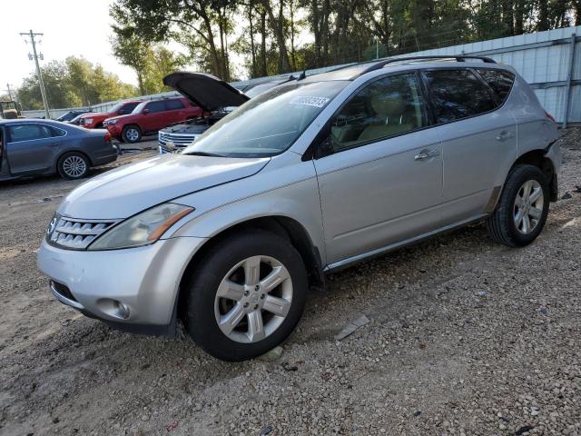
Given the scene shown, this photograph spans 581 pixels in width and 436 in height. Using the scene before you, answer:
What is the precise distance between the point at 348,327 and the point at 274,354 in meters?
0.56

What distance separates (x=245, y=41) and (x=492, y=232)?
36968 millimetres

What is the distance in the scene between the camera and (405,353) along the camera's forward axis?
2631 millimetres

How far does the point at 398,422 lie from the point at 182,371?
1.29 meters

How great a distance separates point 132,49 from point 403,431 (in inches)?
1970

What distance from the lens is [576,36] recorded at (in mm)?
9680

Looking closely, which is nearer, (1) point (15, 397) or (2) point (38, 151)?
(1) point (15, 397)

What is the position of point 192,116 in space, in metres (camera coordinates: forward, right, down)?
(17.28, -3.91, -4.01)

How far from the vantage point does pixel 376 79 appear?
3213 mm

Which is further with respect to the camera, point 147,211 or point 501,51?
point 501,51

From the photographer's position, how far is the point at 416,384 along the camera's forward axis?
2354 mm

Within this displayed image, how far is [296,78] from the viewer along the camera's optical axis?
4016 mm

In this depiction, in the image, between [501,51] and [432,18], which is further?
[432,18]

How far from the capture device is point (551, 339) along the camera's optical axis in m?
2.64

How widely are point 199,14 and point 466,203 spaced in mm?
30046

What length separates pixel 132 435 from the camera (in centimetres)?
218

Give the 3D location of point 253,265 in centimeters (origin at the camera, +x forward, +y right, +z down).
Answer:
(252, -21, 28)

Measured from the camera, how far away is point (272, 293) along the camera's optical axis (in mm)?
2717

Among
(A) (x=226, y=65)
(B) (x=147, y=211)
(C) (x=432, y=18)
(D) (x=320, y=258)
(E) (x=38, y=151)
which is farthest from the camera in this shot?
(A) (x=226, y=65)

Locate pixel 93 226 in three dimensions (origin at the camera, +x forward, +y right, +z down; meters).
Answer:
(2.42, -1.09, 0.05)

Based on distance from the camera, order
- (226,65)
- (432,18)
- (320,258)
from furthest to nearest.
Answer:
(226,65), (432,18), (320,258)

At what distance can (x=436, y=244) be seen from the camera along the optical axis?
4.27 meters

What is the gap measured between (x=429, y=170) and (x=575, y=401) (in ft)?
5.66
